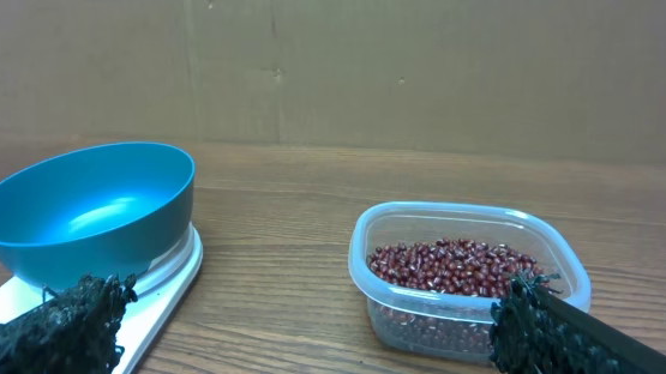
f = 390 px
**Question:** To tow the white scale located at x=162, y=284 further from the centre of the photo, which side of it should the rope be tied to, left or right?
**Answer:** left

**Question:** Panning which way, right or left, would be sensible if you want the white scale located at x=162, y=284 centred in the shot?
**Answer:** left

